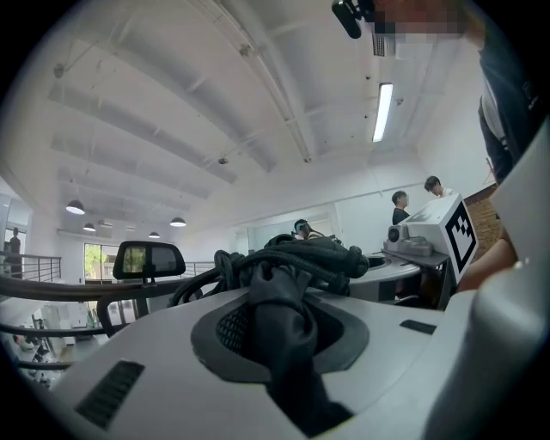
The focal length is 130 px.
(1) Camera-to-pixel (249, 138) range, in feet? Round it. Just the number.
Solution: 9
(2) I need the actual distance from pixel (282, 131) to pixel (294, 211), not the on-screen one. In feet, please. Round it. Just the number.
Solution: 7
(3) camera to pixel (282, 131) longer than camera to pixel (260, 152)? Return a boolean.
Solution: false
